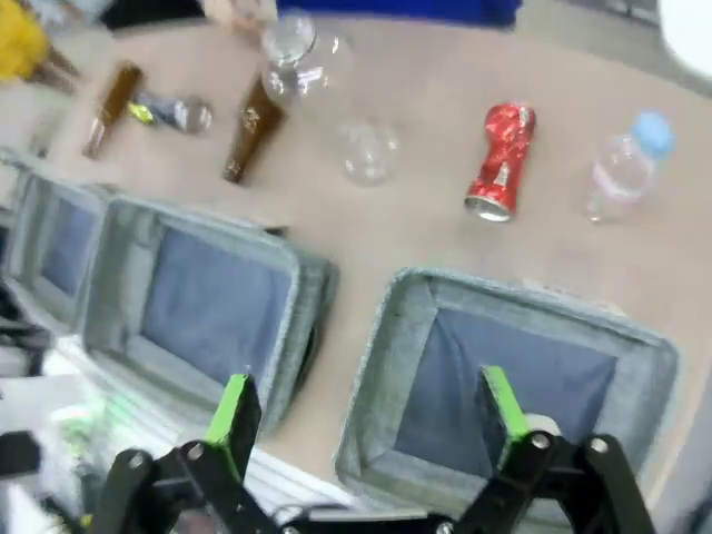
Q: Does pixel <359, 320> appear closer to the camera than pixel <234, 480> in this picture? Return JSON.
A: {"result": false}
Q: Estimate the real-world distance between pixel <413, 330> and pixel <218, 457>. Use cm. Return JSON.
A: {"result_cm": 33.2}
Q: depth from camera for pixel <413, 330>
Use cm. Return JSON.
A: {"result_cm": 41.0}
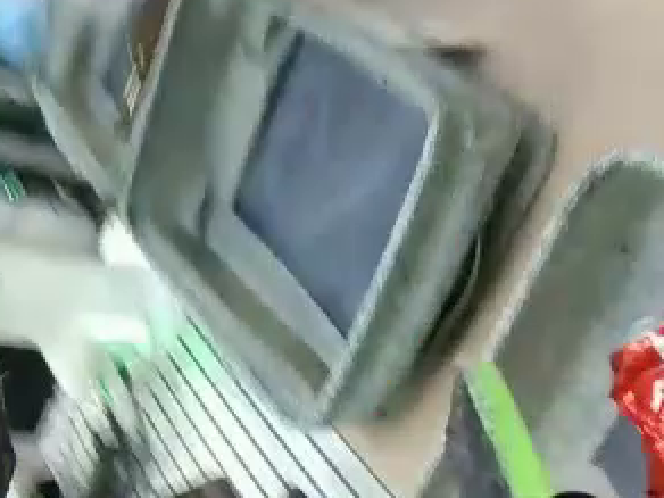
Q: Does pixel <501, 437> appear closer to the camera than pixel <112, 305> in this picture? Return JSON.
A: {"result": true}
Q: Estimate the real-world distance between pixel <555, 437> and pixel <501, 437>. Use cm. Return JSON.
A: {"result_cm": 32.2}
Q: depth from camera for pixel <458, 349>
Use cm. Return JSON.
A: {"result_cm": 49.9}
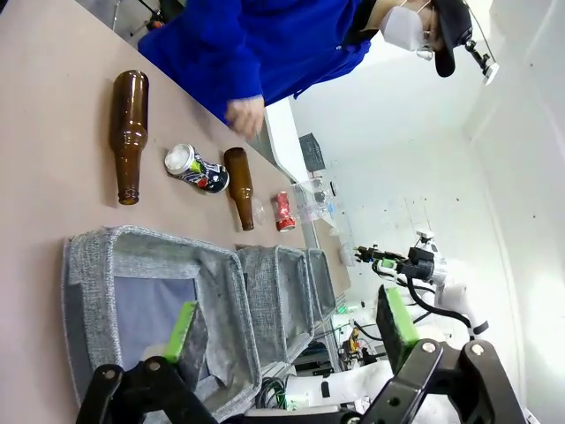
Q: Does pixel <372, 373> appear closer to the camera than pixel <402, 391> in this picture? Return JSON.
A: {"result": false}
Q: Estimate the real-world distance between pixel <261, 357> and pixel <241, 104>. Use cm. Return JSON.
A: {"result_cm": 48.7}
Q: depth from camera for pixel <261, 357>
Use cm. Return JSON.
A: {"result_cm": 53.6}
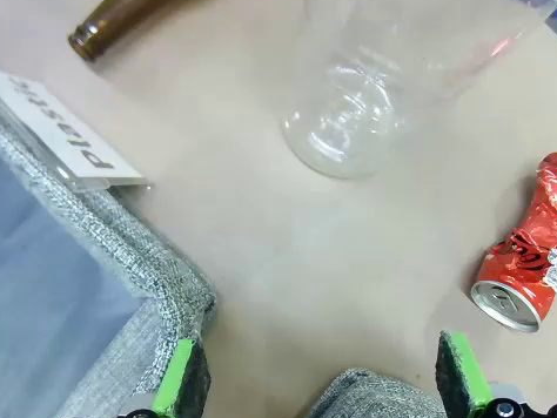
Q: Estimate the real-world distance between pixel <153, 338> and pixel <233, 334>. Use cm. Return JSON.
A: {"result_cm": 4.8}
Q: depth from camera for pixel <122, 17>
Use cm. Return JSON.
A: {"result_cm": 24.5}
